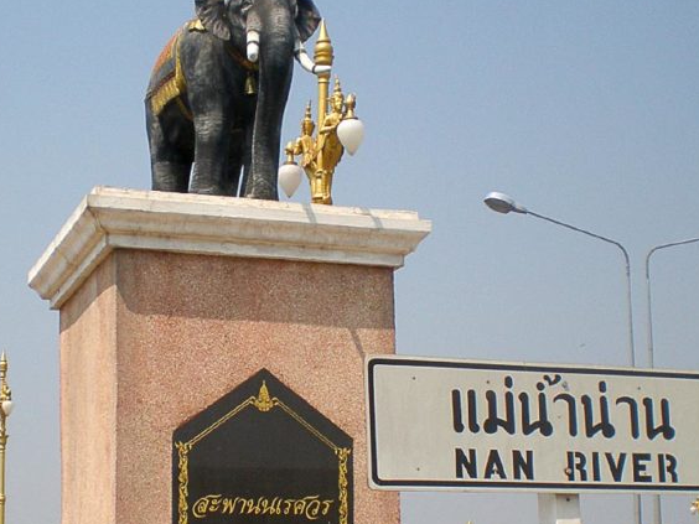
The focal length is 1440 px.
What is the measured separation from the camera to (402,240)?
6.94 meters

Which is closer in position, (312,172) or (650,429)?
(650,429)

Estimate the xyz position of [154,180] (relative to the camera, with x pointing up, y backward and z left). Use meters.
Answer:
(0.46, -8.12, 1.09)

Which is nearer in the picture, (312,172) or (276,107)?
(276,107)

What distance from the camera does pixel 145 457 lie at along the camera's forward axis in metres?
6.40

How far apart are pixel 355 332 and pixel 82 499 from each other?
152cm

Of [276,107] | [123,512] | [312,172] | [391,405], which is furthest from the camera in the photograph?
[312,172]

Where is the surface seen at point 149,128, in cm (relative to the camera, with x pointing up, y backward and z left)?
(75, -820, 113)

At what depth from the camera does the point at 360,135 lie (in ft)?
32.6

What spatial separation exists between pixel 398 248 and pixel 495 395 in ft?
8.51

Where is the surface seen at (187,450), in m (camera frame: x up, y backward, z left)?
(-0.85, -6.48, 0.73)

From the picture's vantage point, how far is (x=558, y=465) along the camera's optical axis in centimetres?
441

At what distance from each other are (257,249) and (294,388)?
0.67 metres

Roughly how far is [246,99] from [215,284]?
150 cm

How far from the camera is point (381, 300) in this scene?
6.98m

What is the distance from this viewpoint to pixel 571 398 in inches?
175

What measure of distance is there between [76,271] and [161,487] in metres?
1.26

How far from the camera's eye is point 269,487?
21.8 feet

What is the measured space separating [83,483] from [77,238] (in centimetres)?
117

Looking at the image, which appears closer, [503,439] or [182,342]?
[503,439]

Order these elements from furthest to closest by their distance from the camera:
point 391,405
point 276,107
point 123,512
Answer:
point 276,107, point 123,512, point 391,405

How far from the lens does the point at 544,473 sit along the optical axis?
4.40m

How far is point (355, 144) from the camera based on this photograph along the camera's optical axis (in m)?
9.89
